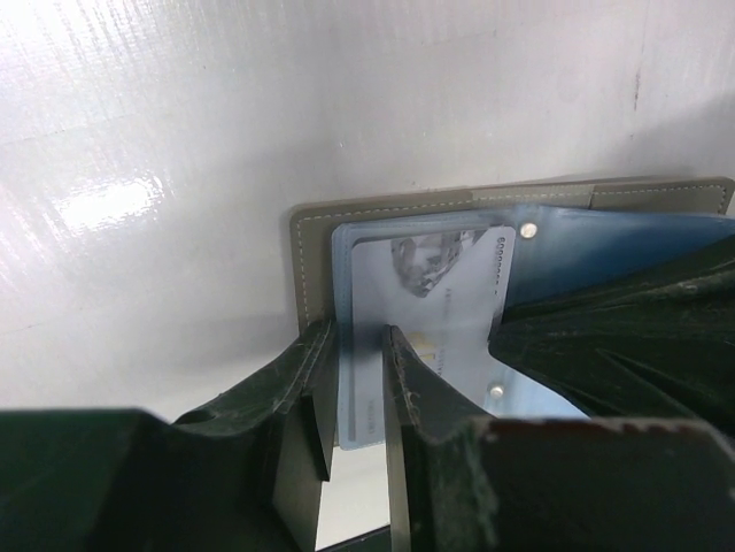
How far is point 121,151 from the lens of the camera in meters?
0.111

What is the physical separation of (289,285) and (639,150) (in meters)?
0.126

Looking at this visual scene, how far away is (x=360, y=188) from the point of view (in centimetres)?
13.2

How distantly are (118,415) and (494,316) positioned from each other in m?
0.139

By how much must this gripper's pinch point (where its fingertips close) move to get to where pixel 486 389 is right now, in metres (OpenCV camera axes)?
(0.050, 0.027, 0.028)

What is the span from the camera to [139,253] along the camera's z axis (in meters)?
0.125

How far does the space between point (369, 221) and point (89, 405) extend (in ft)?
0.361

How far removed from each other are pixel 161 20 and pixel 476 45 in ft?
0.256

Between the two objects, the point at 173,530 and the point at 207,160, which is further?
the point at 207,160

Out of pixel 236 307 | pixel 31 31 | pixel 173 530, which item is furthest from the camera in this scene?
pixel 236 307

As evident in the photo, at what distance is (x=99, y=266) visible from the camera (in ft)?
0.407

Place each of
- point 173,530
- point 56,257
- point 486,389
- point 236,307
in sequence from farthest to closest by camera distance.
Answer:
point 486,389, point 236,307, point 56,257, point 173,530

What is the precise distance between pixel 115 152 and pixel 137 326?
0.053 m

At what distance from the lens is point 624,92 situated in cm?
13.8

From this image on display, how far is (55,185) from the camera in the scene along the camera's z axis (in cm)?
11.1

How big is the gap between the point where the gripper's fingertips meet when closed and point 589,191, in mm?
91

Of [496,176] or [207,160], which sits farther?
[496,176]

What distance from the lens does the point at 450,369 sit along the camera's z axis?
0.167m

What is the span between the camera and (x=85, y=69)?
0.330 feet

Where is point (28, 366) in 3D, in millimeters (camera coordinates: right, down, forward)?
(-104, 26, 134)

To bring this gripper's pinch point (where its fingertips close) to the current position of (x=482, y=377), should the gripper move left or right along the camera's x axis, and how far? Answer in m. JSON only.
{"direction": "right", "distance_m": 0.047}

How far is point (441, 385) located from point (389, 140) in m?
0.071

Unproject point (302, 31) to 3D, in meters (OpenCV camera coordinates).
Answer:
(-0.017, -0.060, 0.108)

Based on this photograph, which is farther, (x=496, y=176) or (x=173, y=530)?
(x=496, y=176)

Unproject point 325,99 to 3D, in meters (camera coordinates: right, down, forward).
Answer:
(-0.012, -0.047, 0.117)

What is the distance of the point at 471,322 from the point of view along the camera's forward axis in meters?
0.157

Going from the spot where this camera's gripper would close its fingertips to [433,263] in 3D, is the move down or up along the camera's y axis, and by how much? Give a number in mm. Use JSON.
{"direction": "up", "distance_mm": 21}
